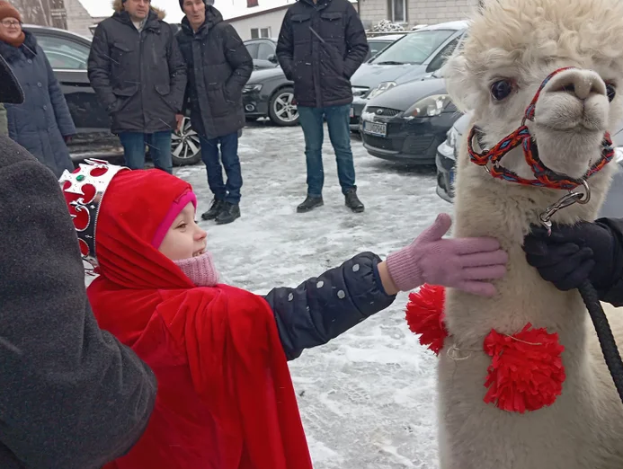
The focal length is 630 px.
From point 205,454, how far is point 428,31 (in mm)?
9184

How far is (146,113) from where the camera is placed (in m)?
5.60

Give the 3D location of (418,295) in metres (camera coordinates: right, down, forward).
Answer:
(0.29, 0.16, 1.69)

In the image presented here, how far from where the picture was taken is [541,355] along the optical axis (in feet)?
4.37

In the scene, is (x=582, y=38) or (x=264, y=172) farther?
(x=264, y=172)

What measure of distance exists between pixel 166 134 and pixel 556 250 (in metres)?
4.93

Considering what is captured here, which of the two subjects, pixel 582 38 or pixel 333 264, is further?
pixel 333 264

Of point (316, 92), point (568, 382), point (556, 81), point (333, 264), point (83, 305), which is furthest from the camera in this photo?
point (316, 92)

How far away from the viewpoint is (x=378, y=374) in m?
3.32

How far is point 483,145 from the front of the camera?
1.46m

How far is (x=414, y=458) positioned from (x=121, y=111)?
4.12m

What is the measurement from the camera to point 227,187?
6.03m

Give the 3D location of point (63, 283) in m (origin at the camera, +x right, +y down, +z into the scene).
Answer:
(-0.36, 0.07, 0.93)

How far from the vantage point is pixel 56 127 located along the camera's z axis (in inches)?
202

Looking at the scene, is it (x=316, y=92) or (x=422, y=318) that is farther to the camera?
(x=316, y=92)

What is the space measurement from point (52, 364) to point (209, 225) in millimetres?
5051

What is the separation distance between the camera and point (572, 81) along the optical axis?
1.19 m

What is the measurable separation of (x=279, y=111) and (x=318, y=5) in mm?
6044

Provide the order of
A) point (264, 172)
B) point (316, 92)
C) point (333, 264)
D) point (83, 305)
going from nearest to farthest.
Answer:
point (83, 305)
point (333, 264)
point (316, 92)
point (264, 172)

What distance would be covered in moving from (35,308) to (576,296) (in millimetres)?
1161

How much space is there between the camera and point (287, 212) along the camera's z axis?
20.1ft

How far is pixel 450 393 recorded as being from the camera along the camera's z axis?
1528 millimetres

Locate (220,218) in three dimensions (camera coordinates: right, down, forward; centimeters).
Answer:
(-85, -15, 591)
